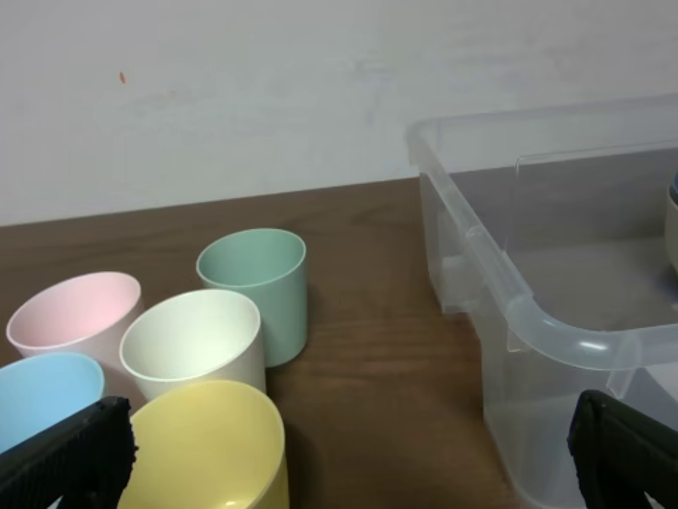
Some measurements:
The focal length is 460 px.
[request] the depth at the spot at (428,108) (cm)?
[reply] The camera is 55.6 cm from the spot at (428,108).
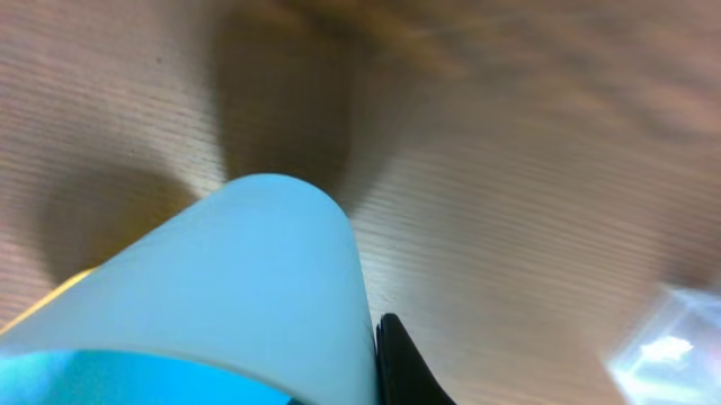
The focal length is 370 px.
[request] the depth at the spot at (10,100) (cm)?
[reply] The camera is 13.3 cm from the spot at (10,100).
